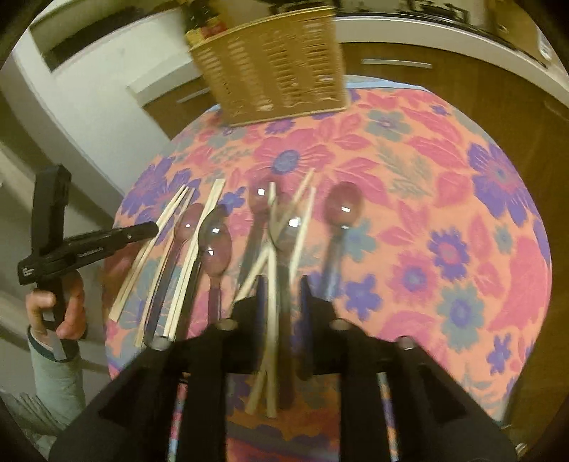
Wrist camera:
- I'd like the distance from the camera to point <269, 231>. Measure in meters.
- 0.193 meters
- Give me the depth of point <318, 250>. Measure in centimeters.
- 17.3 centimeters
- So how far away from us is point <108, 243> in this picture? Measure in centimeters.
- 16.3 centimeters
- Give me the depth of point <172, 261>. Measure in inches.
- 8.4 inches
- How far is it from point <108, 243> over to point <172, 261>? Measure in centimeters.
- 7.4 centimeters
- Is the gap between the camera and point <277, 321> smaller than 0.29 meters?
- yes
